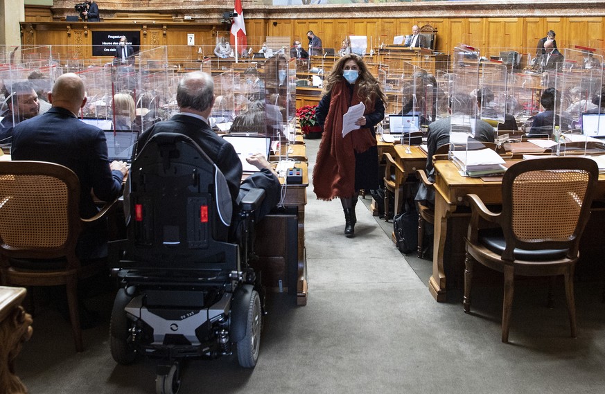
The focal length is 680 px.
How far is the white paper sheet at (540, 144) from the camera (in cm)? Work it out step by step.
Edge pixels: (527, 141), (557, 143)
Real span ≈ 22.6 cm
Span in the image = √((557 - 527)² + (143 - 141)²) = 30 px
Depth = focal length · real span / span in the image = 680 · 22.6 / 30 = 512.3 cm
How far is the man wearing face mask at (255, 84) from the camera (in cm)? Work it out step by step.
Edge pixels: (252, 67), (256, 101)
Real span ≈ 29.2 cm
Span in the image = √((256 - 252)² + (101 - 67)²) = 34 px
Depth = focal length · real span / span in the image = 680 · 29.2 / 34 = 584.0 cm
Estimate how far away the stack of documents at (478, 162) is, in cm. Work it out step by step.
Edge pixels: (456, 164), (504, 160)
Real span ≈ 28.6 cm
Span in the image = √((504 - 456)² + (164 - 160)²) = 48 px
Depth = focal length · real span / span in the image = 680 · 28.6 / 48 = 405.2 cm
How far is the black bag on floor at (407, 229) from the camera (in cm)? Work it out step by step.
Edge pixels: (407, 204), (407, 255)
Real span ≈ 38.2 cm
Span in the image = 255 - 204 = 51 px
Depth = focal length · real span / span in the image = 680 · 38.2 / 51 = 509.3 cm
